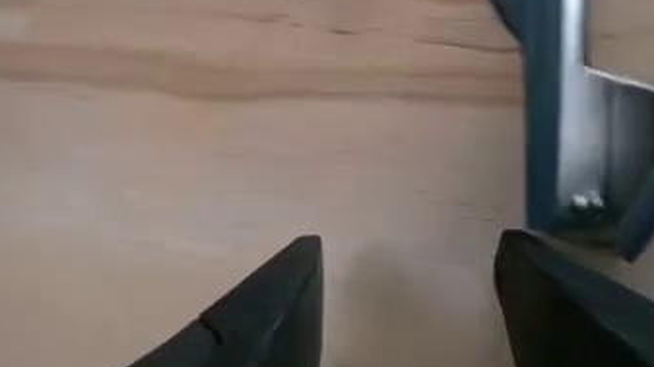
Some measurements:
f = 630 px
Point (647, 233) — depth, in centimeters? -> about 8.8 centimeters
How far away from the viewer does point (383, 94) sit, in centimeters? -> about 12.5 centimeters
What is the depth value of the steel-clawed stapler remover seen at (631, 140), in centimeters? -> about 8.8 centimeters
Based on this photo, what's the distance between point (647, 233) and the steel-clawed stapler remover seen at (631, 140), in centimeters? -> about 1.4 centimeters
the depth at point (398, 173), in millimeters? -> about 122 millimeters
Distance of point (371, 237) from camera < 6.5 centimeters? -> no
